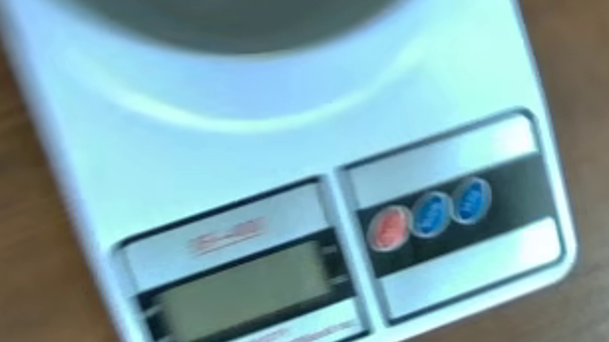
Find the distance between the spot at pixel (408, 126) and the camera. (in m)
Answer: The depth of the spot at pixel (408, 126) is 0.210 m.
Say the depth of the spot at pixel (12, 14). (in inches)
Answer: From where the picture was taken, the spot at pixel (12, 14) is about 8.0 in away.
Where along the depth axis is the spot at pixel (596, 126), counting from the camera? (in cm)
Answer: The spot at pixel (596, 126) lies at roughly 23.9 cm from the camera.
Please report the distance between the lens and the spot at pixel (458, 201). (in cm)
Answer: The estimated depth of the spot at pixel (458, 201) from the camera is 21.3 cm.
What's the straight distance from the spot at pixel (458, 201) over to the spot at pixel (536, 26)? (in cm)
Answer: The actual distance between the spot at pixel (458, 201) and the spot at pixel (536, 26) is close to 7.7 cm.
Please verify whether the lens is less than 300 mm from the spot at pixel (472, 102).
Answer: yes
